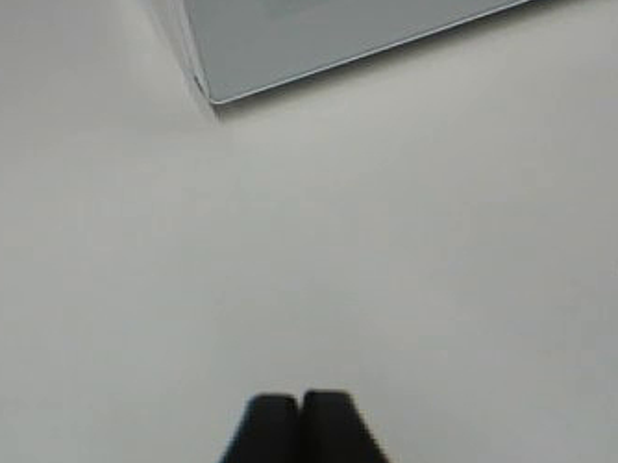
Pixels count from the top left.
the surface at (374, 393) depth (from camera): 40 cm
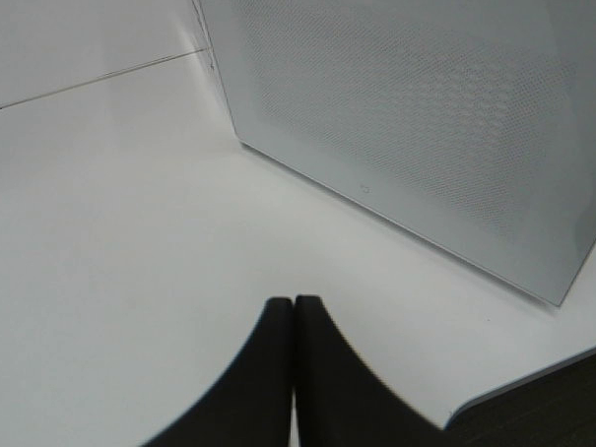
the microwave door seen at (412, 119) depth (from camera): 32 cm
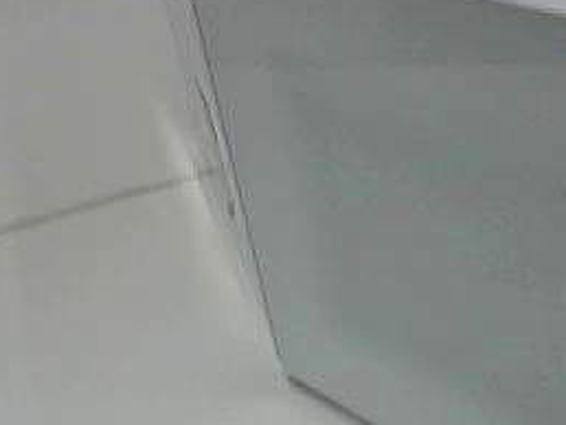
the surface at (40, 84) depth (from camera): 90 cm
